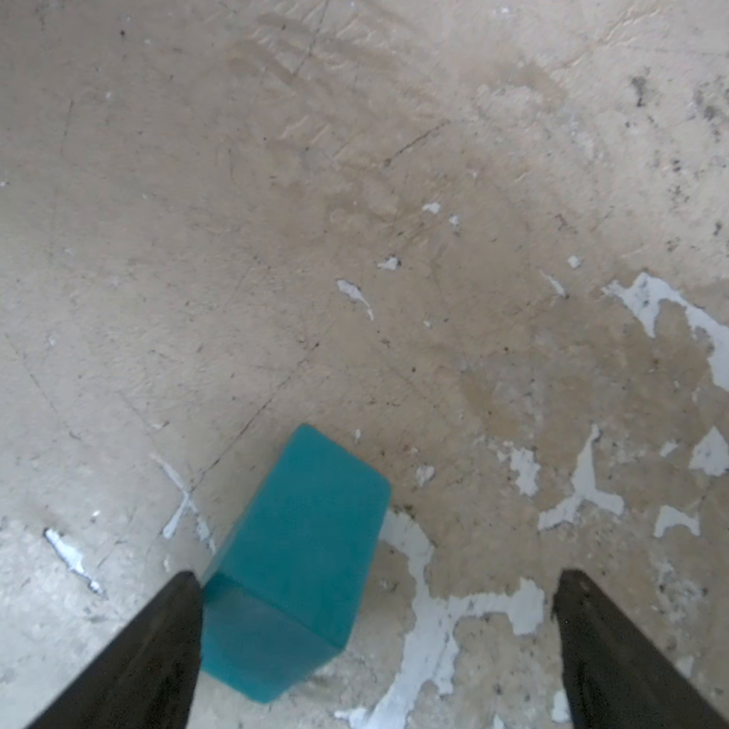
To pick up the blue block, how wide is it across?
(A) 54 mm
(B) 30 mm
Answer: B
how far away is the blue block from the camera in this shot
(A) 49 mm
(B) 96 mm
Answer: B
